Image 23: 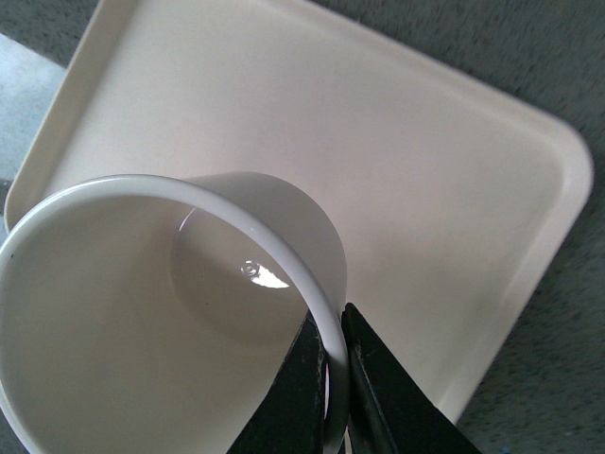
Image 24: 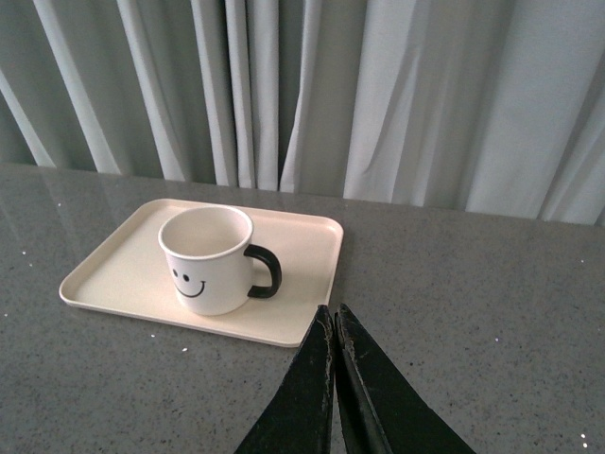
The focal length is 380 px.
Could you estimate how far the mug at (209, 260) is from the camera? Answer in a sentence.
The distance from the camera to the mug at (209, 260) is 35.0cm.
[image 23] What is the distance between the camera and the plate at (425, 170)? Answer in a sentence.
The depth at the plate at (425, 170) is 21.8cm.
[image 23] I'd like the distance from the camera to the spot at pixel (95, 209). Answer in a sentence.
The spot at pixel (95, 209) sits 9.4cm from the camera.
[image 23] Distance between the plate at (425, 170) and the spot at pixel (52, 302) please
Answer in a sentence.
The 3D distance between the plate at (425, 170) and the spot at pixel (52, 302) comes to 18.9cm.
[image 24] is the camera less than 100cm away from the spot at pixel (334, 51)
yes
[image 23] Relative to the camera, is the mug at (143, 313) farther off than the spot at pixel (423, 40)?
no
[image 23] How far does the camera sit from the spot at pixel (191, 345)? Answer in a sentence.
The image puts the spot at pixel (191, 345) at a depth of 15.9cm.
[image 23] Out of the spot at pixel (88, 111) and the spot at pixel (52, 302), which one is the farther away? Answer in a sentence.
Depth comparison of the spot at pixel (88, 111) and the spot at pixel (52, 302): the farther is the spot at pixel (88, 111).
